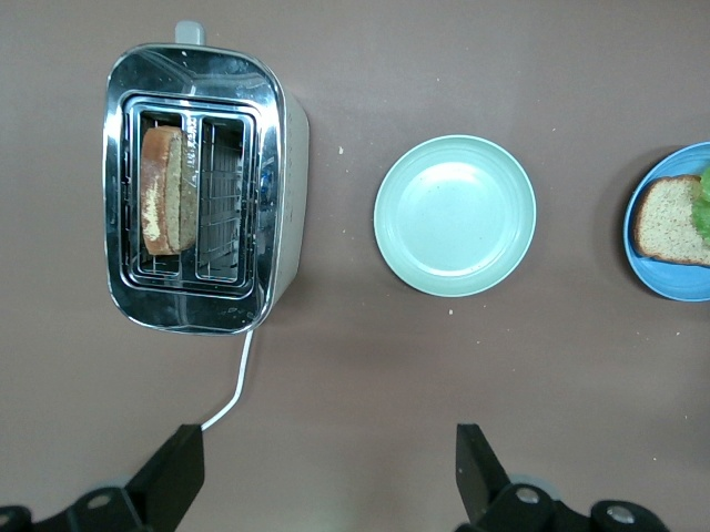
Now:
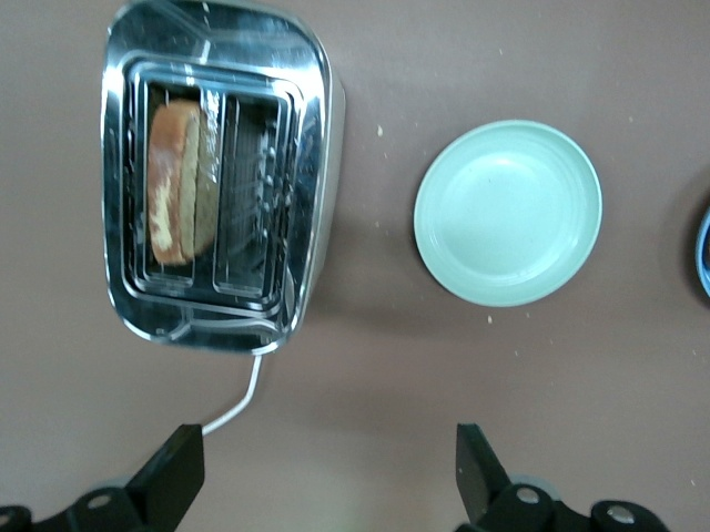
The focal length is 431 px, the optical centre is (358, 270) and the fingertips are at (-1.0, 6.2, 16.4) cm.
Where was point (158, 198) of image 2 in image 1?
[148, 199]
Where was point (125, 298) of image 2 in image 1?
[123, 290]
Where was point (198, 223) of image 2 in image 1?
[182, 223]
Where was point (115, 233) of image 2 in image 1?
[115, 235]
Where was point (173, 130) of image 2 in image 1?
[159, 145]
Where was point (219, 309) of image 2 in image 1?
[201, 294]
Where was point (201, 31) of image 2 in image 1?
[181, 71]
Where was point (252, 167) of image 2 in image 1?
[230, 183]
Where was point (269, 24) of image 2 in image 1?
[233, 64]
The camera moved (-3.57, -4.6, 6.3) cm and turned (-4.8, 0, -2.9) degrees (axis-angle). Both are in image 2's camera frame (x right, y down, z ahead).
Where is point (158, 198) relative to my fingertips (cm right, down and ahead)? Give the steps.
Same point in image 1: (148, 199)
Lens distortion: small
With the camera's turn undone = (148, 199) rotated by (4.8, 0, 2.9) degrees = (149, 150)
Parallax in y = 150 − 198 = -48 px
Pixels from centre = 150 − 270 = -120 px
Depth = (focal length × move down − pixels from centre × move ahead) ÷ parallax = (431 × (-4.6) − (-120) × 6.3) ÷ (-48) = (-1982.6 − (-756)) ÷ (-48) = -1226.6 ÷ (-48) = 25.6 cm
Right of the camera = (x − centre x) × depth ÷ focal length = (158 − 358) × 25.6 ÷ 431 = -11.9 cm
Down from the camera = (y − centre y) × depth ÷ focal length = (198 − 270) × 25.6 ÷ 431 = -4.3 cm
From the fingertips = (right, down, depth) − fingertips = (-11.9, -4.3, 25.6) − (-1.0, 6.2, 16.4) = (-10.9, -10.5, 9.2) cm
If I closed now, would that point be between the fingertips? no
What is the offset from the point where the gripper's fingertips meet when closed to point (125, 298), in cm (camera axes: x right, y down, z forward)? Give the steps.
Same point in image 1: (123, 290)
Lens distortion: small
With the camera's turn undone = (123, 290) rotated by (4.8, 0, 2.9) degrees = (123, 242)
Parallax in y = 242 − 298 = -56 px
Pixels from centre = 242 − 270 = -28 px
Depth = (focal length × move down − pixels from centre × move ahead) ÷ parallax = (431 × (-4.6) − (-28) × 6.3) ÷ (-56) = (-1982.6 − (-176.4)) ÷ (-56) = -1806.2 ÷ (-56) = 32.3 cm
Right of the camera = (x − centre x) × depth ÷ focal length = (125 − 358) × 32.3 ÷ 431 = -17.5 cm
Down from the camera = (y − centre y) × depth ÷ focal length = (298 − 270) × 32.3 ÷ 431 = 2.1 cm
From the fingertips = (right, down, depth) − fingertips = (-17.5, 2.1, 32.3) − (-1.0, 6.2, 16.4) = (-16.5, -4.1, 15.9) cm
If I closed now, would that point be between the fingertips? no
